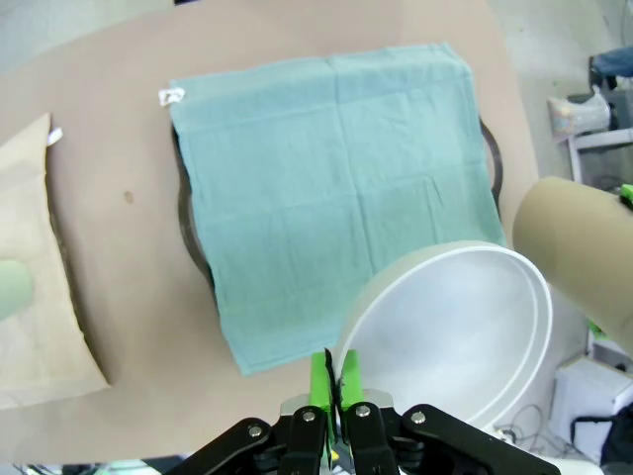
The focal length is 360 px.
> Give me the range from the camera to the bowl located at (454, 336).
Approximately 175 mm
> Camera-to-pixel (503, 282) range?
Approximately 159 mm
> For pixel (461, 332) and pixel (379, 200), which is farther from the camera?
Pixel (379, 200)
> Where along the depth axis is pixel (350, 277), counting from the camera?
Approximately 445 mm
